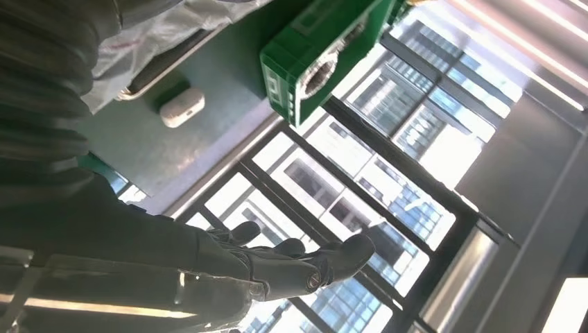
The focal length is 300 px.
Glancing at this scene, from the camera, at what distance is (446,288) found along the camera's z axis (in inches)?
101.86

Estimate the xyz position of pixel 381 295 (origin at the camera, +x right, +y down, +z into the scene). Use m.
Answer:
(0.777, 1.092, 2.602)

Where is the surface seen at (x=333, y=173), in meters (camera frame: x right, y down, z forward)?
(0.418, 0.027, 3.067)

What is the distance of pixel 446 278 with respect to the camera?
102.90 inches

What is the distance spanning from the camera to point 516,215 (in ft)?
8.490

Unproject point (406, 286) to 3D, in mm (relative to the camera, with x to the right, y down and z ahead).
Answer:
(1009, 1027, 2636)

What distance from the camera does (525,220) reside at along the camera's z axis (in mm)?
2564

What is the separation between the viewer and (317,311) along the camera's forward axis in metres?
2.570

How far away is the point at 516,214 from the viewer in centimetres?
259.0

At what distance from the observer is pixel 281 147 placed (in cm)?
315.8

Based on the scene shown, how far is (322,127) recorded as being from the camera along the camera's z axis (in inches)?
128.31

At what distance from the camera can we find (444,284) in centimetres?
259.9
